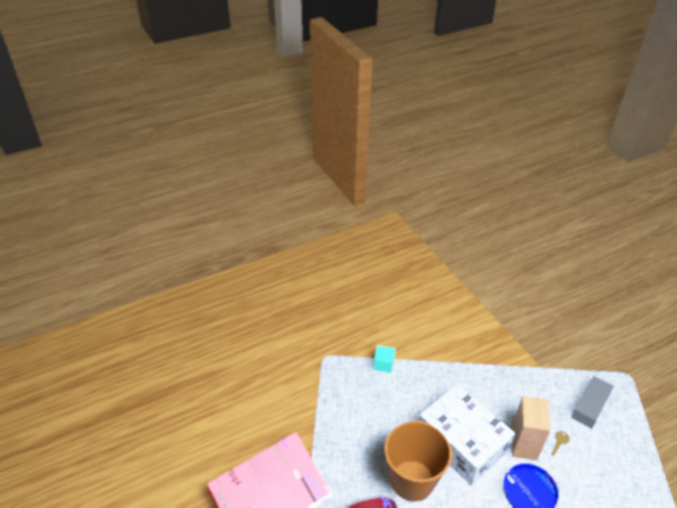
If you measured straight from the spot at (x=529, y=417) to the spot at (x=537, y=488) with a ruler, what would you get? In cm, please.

10 cm

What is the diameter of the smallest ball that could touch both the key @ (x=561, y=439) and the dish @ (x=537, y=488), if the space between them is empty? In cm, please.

3 cm

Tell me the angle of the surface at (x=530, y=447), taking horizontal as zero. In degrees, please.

90 deg

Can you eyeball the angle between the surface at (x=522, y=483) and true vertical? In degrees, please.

90 deg

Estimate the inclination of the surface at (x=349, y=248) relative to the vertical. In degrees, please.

90 deg

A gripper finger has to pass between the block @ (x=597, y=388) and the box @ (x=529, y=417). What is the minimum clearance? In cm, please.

6 cm

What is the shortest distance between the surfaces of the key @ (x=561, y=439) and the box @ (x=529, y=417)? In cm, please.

2 cm

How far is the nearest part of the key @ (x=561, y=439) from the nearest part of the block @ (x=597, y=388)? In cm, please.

3 cm

